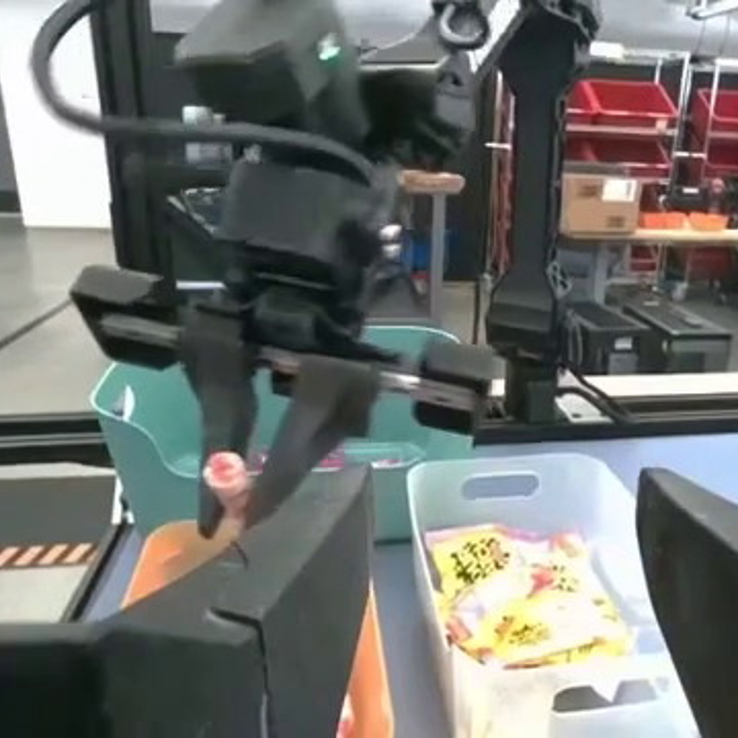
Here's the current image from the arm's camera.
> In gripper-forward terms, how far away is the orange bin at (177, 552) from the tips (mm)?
234 mm
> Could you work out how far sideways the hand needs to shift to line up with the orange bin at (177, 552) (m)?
left 0.171 m
